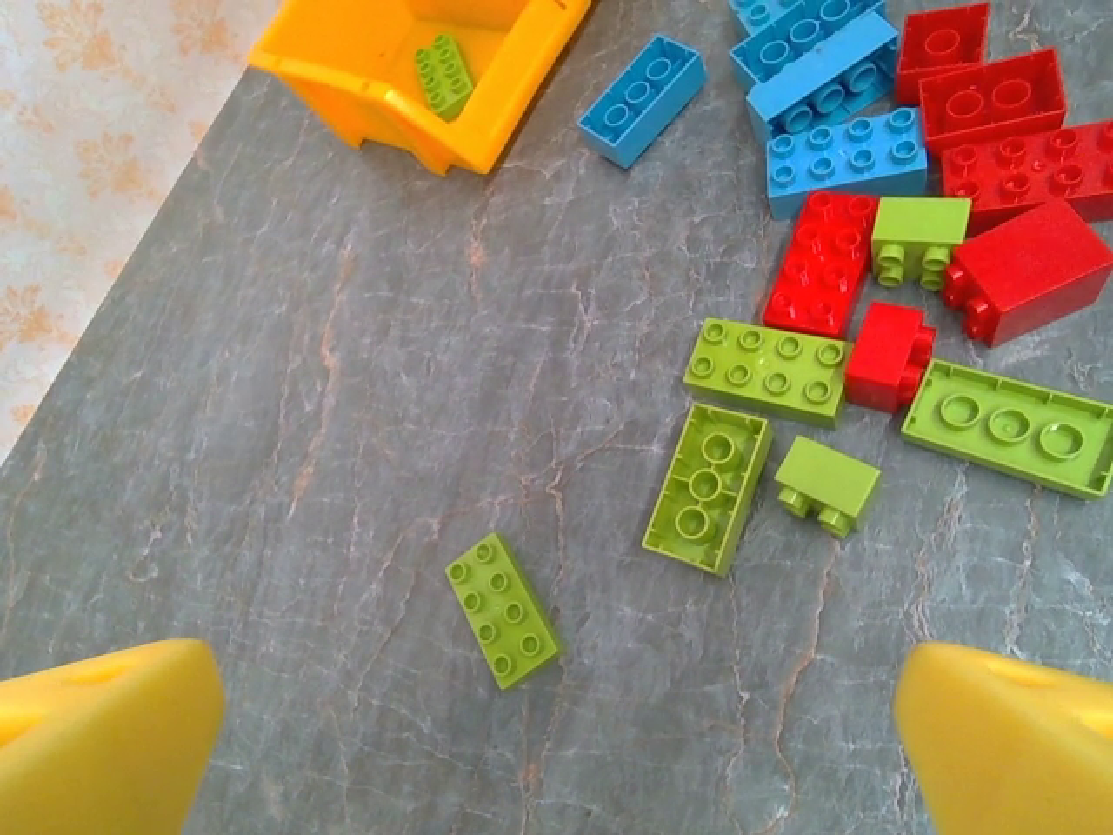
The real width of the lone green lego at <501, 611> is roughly 33 mm.
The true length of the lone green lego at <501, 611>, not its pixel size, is 62 mm.
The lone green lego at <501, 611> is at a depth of 306 mm.
